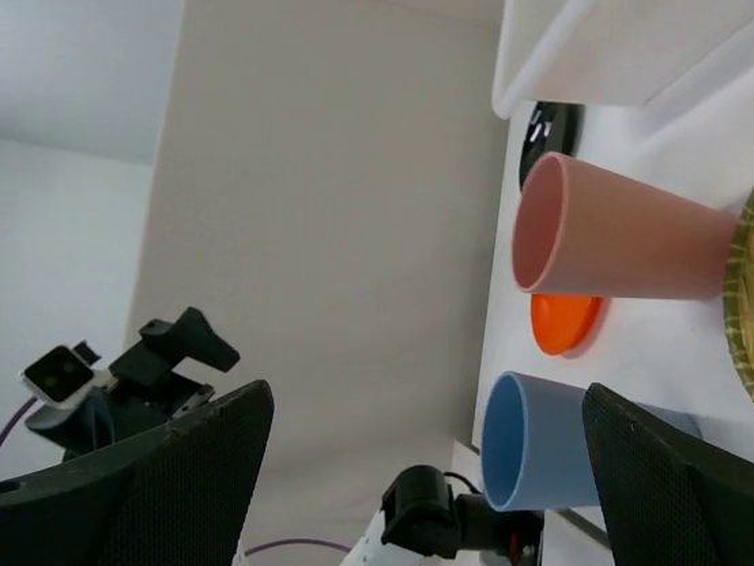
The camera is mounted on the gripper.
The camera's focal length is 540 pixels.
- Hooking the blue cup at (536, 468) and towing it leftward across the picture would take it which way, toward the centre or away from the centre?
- Toward the centre.
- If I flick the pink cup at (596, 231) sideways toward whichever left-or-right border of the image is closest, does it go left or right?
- Right.
